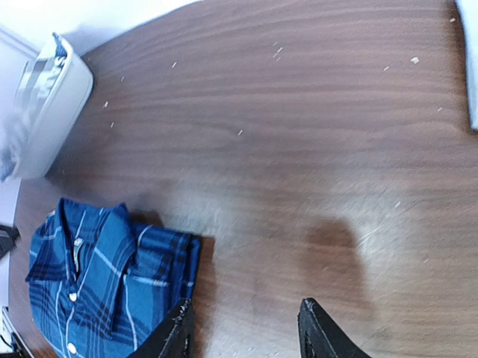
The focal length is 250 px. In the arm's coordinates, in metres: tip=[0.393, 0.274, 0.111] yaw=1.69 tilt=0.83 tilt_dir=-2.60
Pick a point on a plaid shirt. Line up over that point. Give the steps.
Plaid shirt: at (108, 275)
Going straight down, the gripper lands at: (299, 286)
Offset right in the picture ≈ -0.161 m
Offset up in the picture ≈ 0.002 m
Picture right, in the arm's axes = (cos(yaw), sin(yaw)) = (cos(1.69), sin(1.69)) = (-0.119, 0.993)
Picture up, in the arm's axes = (-sin(yaw), cos(yaw)) = (-0.993, -0.119)
Move = offset right · picture right + offset up · picture up = -0.161 · (-0.119, 0.993) + 0.002 · (-0.993, -0.119) = (0.017, -0.160) m
New position = tip + move = (0.393, 0.274) + (0.017, -0.160) = (0.410, 0.114) m
Distance to move = √(0.017² + (-0.160)²) = 0.161 m
Lined up to begin with (within 0.02 m)? 0.161 ≥ 0.02, so no
